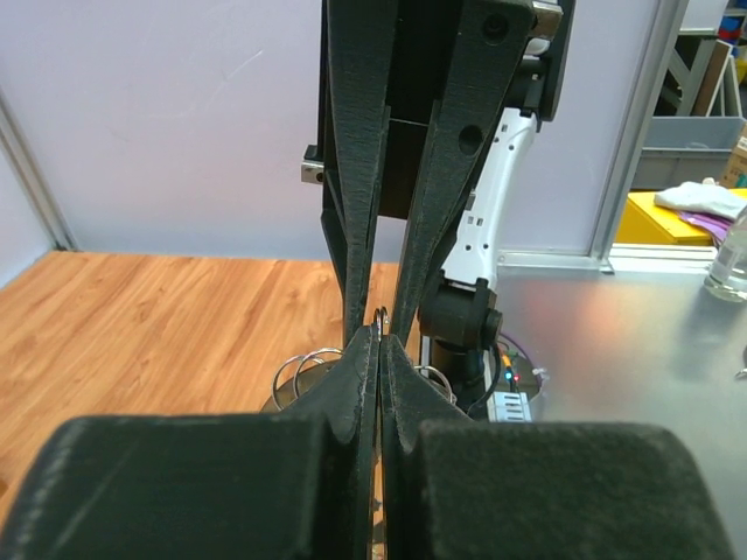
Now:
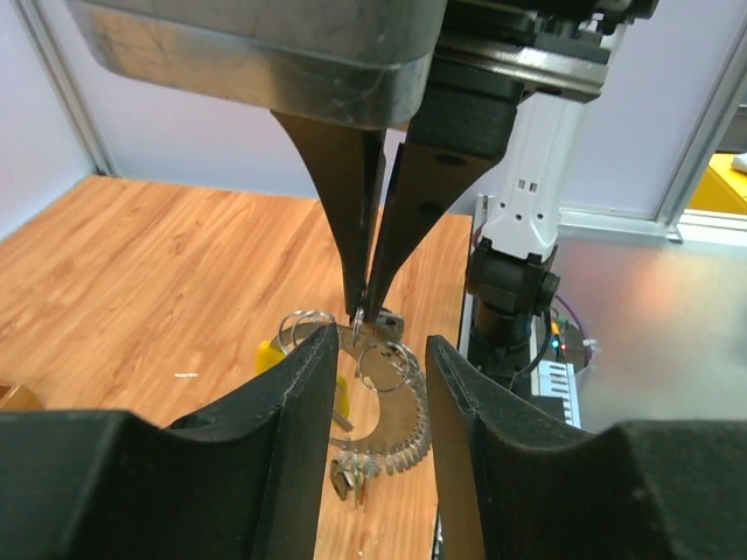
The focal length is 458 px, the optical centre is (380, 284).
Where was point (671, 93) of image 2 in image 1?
[584, 145]
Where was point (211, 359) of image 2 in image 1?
hidden
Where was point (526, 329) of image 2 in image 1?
[480, 364]
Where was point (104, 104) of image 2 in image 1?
[65, 182]
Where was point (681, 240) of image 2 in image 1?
[613, 272]
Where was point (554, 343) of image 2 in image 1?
[508, 375]
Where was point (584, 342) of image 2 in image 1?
[533, 371]
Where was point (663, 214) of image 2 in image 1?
[595, 249]
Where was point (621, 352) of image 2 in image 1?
[568, 378]
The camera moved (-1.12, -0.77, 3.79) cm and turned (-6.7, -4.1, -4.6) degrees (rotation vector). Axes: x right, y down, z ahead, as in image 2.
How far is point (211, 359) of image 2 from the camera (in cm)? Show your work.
Match in image 1: hidden, so can't triangulate
Estimated depth: about 52.6 cm
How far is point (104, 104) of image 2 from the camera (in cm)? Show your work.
Match in image 1: (65, 182)
Lens distortion: small
Corrected for the turn = (65, 182) rotated by (6.7, 4.1, 4.6) degrees = (112, 106)
Shift in x = 112 - 104 = 8 px, too small to triangulate
Estimated depth: about 80.5 cm
